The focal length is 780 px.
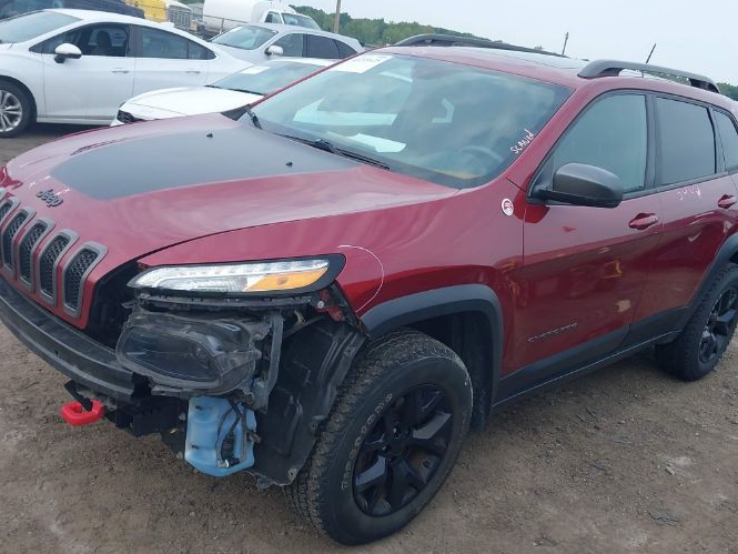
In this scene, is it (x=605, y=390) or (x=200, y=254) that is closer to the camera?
(x=200, y=254)

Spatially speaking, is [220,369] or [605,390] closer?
[220,369]

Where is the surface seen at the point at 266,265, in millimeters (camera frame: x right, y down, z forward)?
(-316, -35, 2430)

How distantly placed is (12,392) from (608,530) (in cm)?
273

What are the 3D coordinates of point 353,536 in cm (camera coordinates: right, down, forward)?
(-6, 95, 285)

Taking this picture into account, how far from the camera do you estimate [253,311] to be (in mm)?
2427

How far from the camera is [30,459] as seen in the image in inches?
125

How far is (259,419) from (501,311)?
1.02 meters

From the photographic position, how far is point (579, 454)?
3.85m

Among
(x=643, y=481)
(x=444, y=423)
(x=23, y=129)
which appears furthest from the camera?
(x=23, y=129)

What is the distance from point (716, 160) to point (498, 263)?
2211mm

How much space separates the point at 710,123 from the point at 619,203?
159cm

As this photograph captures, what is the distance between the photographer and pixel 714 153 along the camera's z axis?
4426mm

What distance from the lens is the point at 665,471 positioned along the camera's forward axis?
3.82 metres

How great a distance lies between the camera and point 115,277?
8.23ft

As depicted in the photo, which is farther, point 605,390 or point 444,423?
point 605,390

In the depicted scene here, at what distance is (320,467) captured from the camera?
2.60 metres

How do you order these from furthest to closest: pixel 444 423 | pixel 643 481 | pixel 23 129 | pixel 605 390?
pixel 23 129
pixel 605 390
pixel 643 481
pixel 444 423

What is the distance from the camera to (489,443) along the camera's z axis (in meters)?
3.81

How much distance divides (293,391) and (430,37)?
8.66 ft

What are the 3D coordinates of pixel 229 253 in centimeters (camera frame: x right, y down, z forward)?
(-43, -7, 243)

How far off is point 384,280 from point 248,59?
10736mm

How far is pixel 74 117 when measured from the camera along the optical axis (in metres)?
9.32
